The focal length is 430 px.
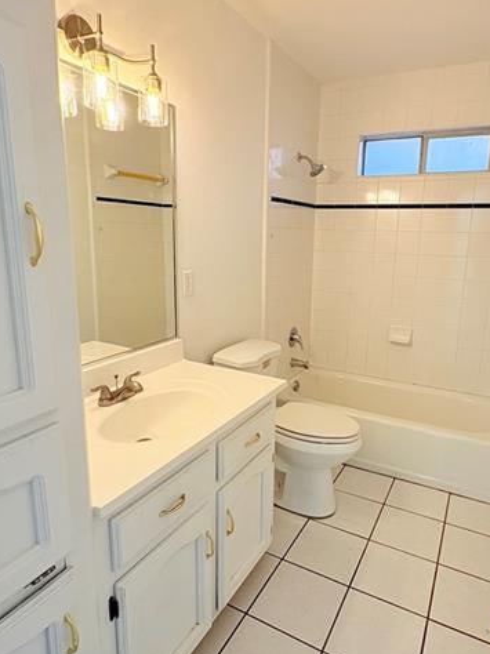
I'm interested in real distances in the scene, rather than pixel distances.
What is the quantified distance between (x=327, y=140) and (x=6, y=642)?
302 cm

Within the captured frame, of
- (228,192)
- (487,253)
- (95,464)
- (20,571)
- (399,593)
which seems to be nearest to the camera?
(20,571)

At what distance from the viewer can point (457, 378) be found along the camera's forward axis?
110 inches

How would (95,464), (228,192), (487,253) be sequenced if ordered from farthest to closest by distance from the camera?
(487,253) > (228,192) > (95,464)

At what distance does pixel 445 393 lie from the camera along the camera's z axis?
2781mm

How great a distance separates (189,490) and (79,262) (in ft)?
2.80

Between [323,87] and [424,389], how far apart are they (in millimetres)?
2207

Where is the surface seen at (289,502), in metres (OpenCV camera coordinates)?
(0.24, 0.91, 2.22)

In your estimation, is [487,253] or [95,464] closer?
[95,464]

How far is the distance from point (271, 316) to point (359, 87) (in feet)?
5.45

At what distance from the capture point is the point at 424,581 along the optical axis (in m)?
1.75

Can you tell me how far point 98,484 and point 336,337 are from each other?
2439 mm

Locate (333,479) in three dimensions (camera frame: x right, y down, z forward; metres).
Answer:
(0.49, 0.83, 2.32)

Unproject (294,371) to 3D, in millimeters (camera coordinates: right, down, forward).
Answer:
(368, 315, 3034)

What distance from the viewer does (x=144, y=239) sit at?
175 centimetres

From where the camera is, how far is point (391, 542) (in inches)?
77.7

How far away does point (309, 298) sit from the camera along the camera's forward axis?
3.21 m

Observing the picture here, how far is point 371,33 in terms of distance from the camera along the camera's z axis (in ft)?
7.08

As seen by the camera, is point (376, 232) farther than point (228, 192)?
Yes

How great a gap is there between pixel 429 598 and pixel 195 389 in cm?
126

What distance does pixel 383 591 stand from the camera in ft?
5.62

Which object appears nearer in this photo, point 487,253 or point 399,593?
point 399,593

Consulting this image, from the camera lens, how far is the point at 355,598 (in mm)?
1686
